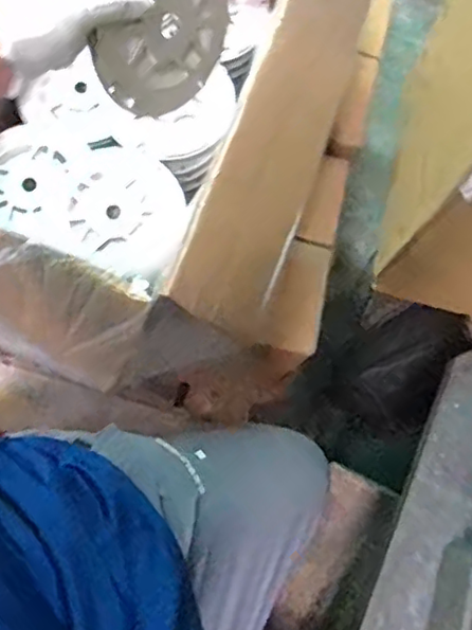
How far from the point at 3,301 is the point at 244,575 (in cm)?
31.8

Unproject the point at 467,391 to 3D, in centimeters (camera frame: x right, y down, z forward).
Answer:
(21.3, 6.8, 64.6)

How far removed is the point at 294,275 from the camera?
0.715 meters

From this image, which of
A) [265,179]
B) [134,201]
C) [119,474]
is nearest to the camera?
[119,474]

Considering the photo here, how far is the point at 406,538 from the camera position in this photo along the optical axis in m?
0.609

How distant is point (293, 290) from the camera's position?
709 millimetres

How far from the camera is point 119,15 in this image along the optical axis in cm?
41.5

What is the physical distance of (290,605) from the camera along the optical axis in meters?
0.927

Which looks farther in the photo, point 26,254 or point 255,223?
point 255,223

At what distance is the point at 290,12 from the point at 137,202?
0.227 metres

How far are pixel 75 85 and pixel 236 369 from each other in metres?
0.584

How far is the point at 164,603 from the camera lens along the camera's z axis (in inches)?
20.36

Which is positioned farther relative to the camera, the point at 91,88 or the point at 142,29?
the point at 91,88

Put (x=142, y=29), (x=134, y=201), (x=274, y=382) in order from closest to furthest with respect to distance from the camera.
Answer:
(x=142, y=29)
(x=134, y=201)
(x=274, y=382)

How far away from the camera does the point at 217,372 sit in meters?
1.133

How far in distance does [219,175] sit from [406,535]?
351 millimetres

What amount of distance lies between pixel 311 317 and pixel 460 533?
0.240m

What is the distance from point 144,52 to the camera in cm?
47.2

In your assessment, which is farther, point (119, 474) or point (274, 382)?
point (274, 382)

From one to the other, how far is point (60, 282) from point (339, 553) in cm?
57.5

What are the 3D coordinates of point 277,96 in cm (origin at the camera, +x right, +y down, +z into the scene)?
(3.7, -19.8, 58.6)

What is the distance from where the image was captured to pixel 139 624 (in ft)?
1.659

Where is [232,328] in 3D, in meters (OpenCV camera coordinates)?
(-0.004, 0.011, 0.571)
